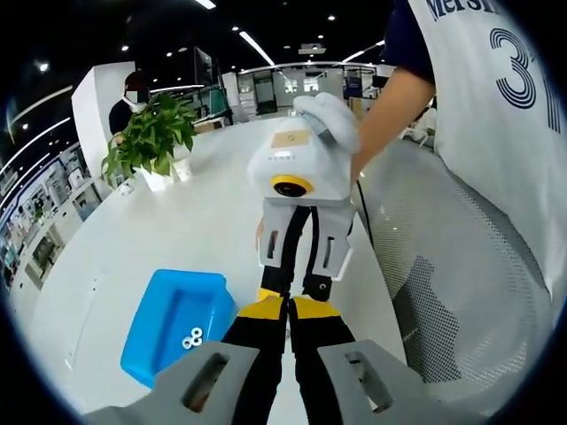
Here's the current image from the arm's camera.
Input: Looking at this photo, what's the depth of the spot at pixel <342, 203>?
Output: approximately 5.9 inches
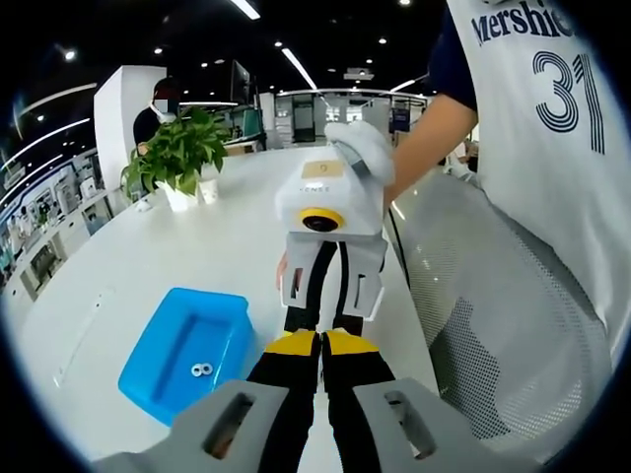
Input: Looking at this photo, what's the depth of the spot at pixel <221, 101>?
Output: approximately 164.1 inches
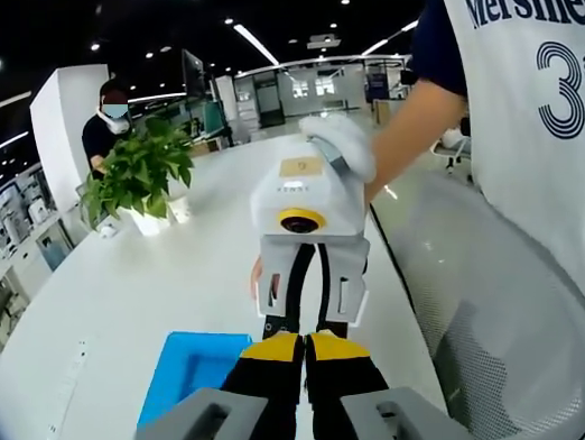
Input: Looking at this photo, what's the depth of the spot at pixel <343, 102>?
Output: approximately 211.5 inches
